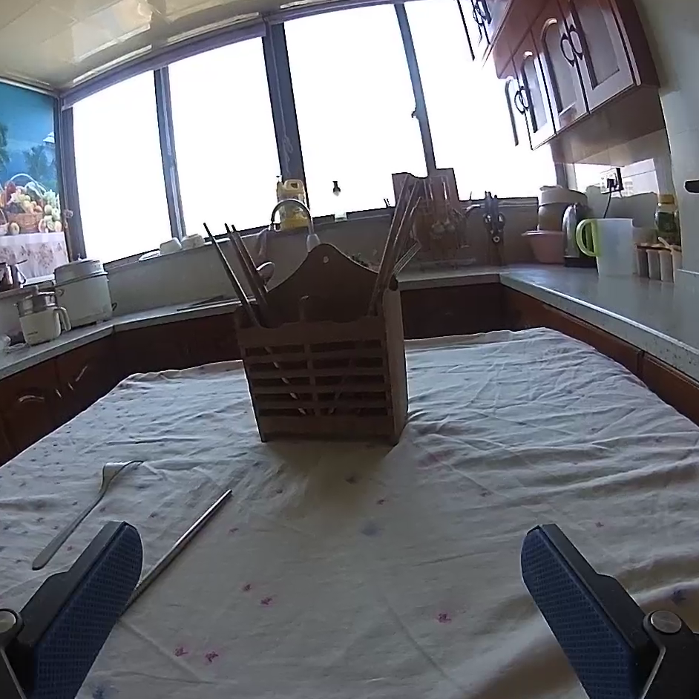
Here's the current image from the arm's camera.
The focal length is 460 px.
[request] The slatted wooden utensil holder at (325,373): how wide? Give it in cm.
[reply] about 15.6 centimeters
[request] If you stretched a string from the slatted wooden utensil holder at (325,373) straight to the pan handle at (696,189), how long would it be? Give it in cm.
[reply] about 62.6 centimeters
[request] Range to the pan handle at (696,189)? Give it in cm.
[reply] about 46.7 centimeters
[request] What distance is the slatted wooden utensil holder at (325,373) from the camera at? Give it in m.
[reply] about 0.415 meters
